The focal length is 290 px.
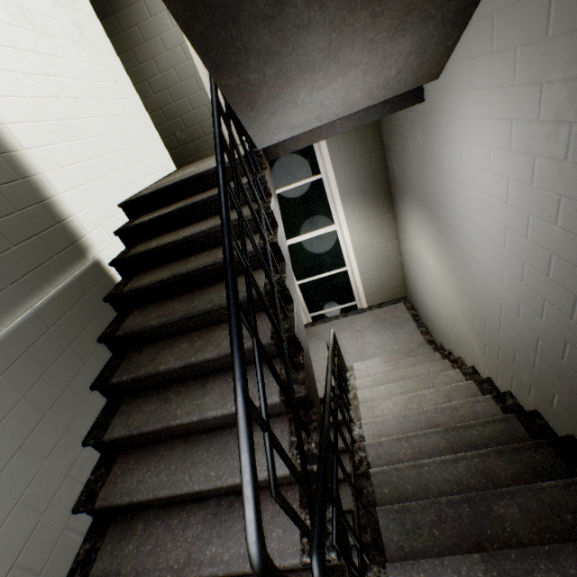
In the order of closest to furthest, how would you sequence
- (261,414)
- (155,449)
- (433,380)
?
(261,414)
(155,449)
(433,380)

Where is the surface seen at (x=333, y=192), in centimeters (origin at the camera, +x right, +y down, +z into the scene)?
(70, -151, 454)

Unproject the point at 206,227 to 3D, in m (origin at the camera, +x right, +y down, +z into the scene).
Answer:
(-0.66, -0.50, 2.35)

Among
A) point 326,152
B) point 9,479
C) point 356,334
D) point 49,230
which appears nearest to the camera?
point 9,479

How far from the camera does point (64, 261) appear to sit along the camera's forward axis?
2094 mm

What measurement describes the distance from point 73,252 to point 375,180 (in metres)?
4.00

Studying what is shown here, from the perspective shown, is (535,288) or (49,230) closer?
(535,288)

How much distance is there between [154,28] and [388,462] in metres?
5.27

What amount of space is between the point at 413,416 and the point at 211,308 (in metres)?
2.10

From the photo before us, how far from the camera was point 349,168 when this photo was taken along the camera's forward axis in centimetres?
436

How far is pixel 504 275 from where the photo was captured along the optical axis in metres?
2.13

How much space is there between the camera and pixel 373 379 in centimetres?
375

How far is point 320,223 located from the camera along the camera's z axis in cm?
502

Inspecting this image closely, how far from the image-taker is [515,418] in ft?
7.30

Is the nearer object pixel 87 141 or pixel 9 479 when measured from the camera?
pixel 9 479

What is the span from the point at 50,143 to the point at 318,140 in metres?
2.22

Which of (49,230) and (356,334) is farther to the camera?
(356,334)

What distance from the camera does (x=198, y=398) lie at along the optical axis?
1.81 metres

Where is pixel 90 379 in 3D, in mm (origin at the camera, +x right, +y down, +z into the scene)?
(-1391, 637, 2027)

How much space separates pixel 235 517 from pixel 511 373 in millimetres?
2413

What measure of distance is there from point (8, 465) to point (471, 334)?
147 inches

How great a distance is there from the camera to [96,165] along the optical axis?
2707 millimetres

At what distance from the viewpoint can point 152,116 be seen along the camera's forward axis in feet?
13.1
